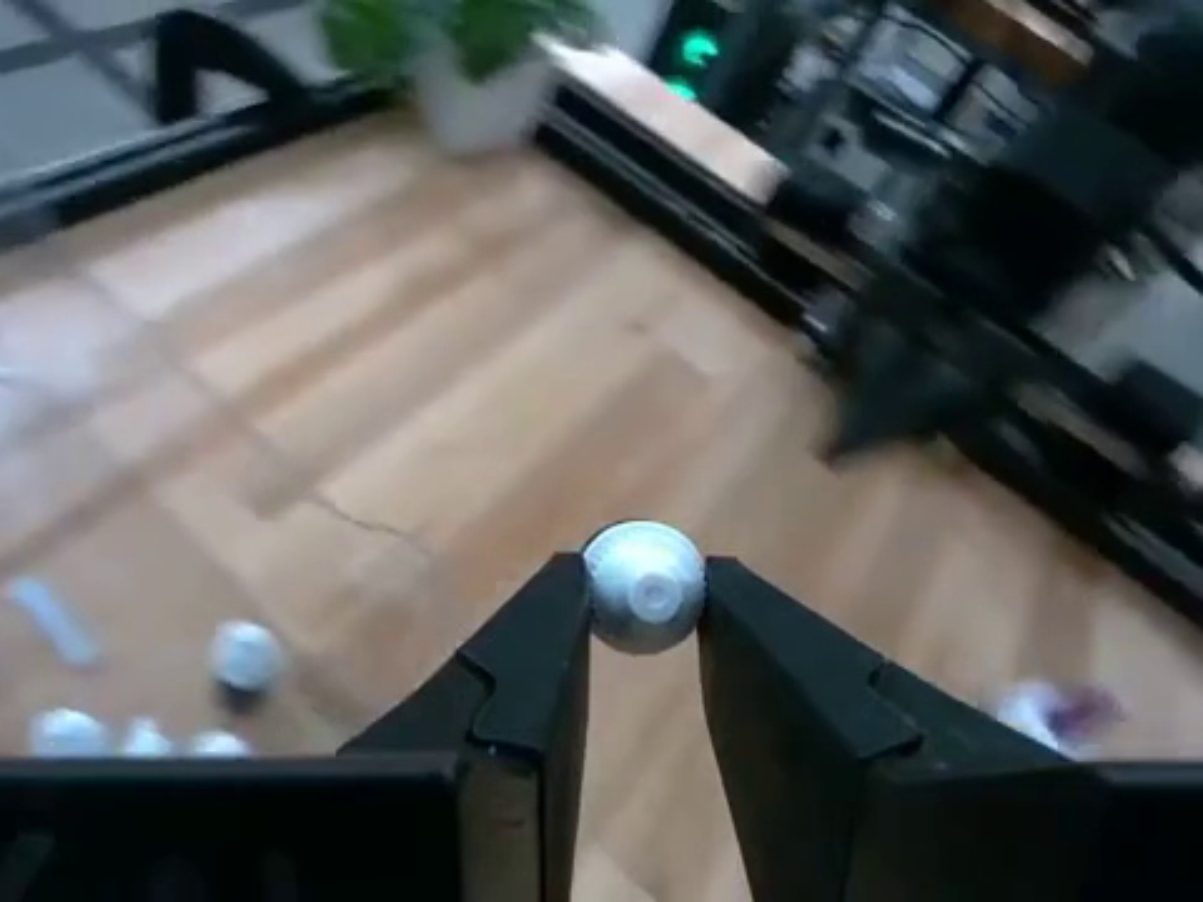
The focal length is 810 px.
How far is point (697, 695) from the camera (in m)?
0.354
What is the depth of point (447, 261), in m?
0.465
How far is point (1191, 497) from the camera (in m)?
0.487
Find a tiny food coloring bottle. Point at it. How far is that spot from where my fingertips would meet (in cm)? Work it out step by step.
Where the fingertips would meet: at (658, 599), depth ≈ 11.0 cm
Tiny food coloring bottle: at (642, 585), depth ≈ 9.7 cm
Ahead = object depth - fingertip depth = 9.7 - 11.0 = -1.3 cm
Right of the fingertips ≈ -0.3 cm
Down from the fingertips ≈ -0.4 cm
Straight-line distance = √(ahead² + right² + down²) = √((-1.3)² + (-0.3)² + (-0.4)²) = 1.4 cm
